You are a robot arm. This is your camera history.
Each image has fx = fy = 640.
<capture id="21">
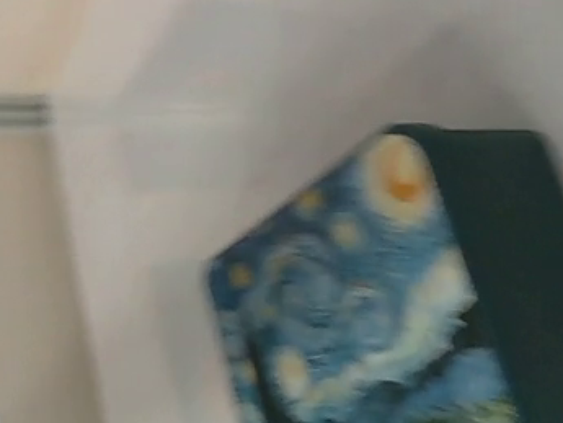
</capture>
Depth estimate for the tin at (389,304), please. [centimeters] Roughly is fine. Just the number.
23

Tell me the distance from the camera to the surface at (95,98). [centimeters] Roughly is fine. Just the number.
69

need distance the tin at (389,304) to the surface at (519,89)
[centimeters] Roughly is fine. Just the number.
11

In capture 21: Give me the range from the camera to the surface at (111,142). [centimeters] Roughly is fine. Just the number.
66

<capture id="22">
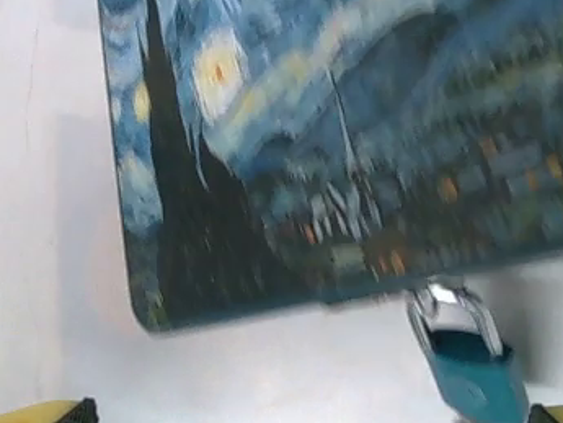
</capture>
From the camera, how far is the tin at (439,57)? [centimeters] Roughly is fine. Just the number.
11

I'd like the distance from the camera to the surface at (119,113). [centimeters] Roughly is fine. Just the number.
20

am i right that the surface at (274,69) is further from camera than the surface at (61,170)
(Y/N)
N.

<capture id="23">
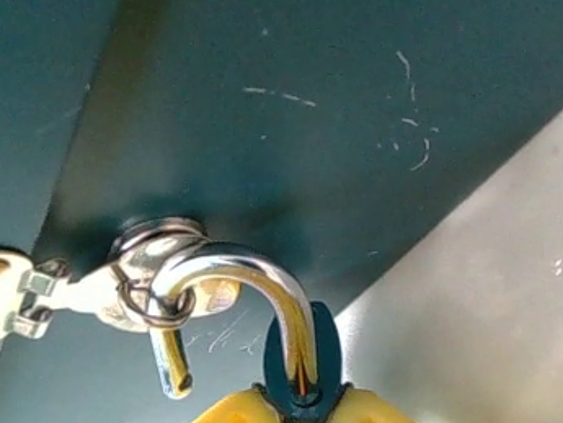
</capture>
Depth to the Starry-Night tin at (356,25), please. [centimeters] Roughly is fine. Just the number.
6

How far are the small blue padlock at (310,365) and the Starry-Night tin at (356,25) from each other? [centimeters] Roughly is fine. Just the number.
5

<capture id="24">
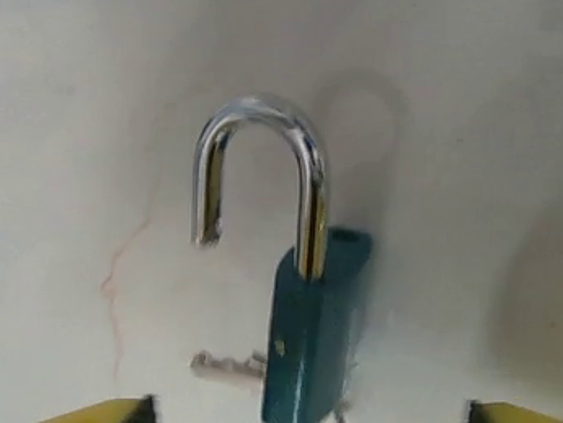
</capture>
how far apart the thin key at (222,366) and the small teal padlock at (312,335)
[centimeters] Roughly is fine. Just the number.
4

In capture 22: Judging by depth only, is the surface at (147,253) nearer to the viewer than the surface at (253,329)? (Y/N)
Y.

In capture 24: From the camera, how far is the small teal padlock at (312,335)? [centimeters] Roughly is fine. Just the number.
10

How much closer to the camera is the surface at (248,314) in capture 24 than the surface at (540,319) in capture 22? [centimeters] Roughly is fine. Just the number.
5

